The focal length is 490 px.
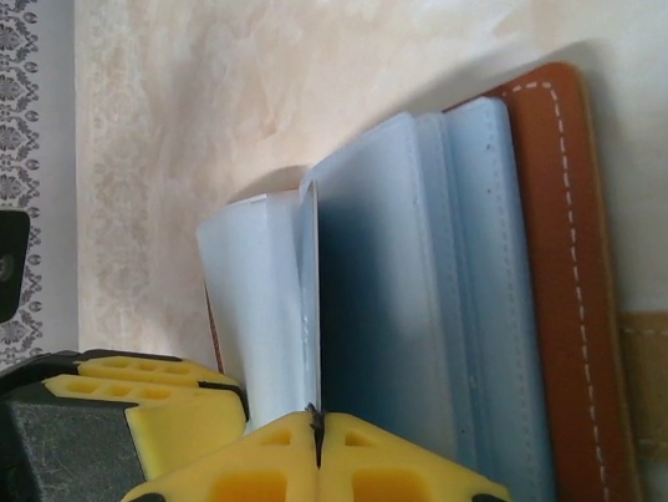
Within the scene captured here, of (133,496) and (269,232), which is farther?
(269,232)

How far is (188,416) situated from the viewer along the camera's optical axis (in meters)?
0.148

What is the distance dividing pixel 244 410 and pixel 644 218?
0.133 m

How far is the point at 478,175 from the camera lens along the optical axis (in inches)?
3.36

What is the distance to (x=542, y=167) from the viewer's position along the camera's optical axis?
0.081 m

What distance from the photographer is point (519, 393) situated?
0.269 ft

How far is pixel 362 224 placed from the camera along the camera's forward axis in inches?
3.99

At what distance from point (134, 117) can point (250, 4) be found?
0.179m

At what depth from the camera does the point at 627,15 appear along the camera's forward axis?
7.5 cm

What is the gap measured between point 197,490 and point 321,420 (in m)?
0.027

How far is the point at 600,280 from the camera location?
0.076 metres

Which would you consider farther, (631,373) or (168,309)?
(168,309)

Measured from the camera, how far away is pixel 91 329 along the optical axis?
49.3 centimetres

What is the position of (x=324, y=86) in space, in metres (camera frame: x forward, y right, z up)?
(0.141, -0.003, 0.047)

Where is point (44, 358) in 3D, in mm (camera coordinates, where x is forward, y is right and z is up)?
(181, -111, -41)

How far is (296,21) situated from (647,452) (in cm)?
14.2

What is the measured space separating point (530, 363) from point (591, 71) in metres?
0.048

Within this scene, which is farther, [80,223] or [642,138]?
[80,223]

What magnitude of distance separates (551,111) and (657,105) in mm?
14

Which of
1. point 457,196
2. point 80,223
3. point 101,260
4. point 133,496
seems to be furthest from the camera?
point 80,223

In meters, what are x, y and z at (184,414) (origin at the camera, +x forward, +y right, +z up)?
(0.147, -0.046, -0.050)

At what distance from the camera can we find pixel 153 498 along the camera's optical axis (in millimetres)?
62

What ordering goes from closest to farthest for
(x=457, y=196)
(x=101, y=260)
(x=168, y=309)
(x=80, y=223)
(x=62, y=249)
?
(x=457, y=196), (x=168, y=309), (x=101, y=260), (x=80, y=223), (x=62, y=249)
